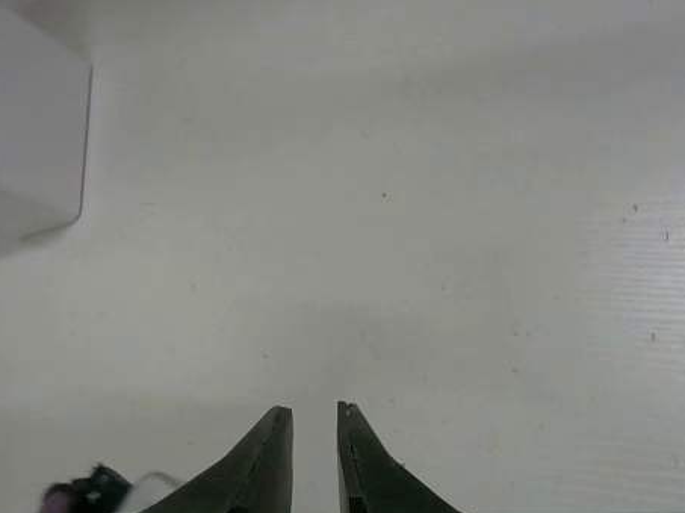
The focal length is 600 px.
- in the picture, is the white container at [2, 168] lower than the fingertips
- No.
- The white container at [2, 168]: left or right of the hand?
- It's left for the white container at [2, 168].
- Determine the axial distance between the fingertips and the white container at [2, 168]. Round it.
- The white container at [2, 168] is 27 cm ahead.
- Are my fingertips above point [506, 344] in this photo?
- No.
